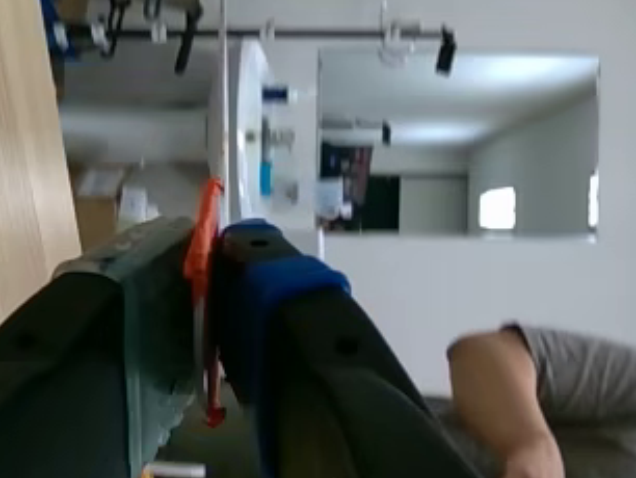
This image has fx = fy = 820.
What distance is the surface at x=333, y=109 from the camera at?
9.7ft
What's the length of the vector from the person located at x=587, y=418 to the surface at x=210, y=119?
5.3ft
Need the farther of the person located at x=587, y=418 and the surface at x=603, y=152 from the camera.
the surface at x=603, y=152
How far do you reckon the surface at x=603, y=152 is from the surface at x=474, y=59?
1.7ft
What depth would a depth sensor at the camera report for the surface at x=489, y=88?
9.2ft
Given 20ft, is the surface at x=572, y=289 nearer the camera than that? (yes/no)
yes
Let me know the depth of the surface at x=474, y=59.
8.6ft
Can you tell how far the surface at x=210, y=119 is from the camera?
7.8ft
